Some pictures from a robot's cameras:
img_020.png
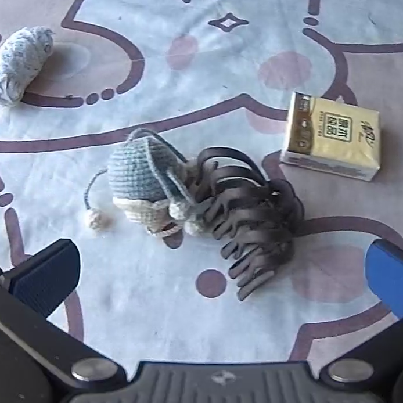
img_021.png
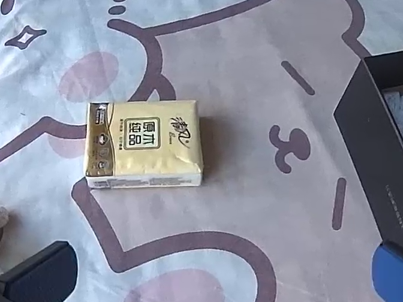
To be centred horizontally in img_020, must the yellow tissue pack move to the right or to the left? left
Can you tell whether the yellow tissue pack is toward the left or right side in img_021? left
